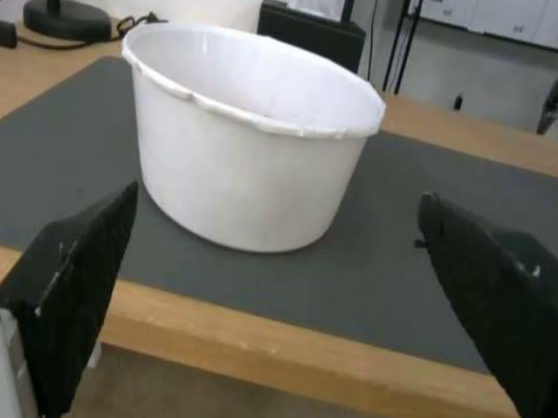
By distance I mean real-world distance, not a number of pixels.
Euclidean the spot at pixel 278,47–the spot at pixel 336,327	26.1 centimeters
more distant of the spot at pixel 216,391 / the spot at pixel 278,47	The spot at pixel 216,391
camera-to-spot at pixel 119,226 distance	10.9 centimeters
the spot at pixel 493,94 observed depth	304.5 centimeters
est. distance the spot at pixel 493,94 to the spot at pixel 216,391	289.9 centimeters
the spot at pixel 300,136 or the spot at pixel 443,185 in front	The spot at pixel 300,136
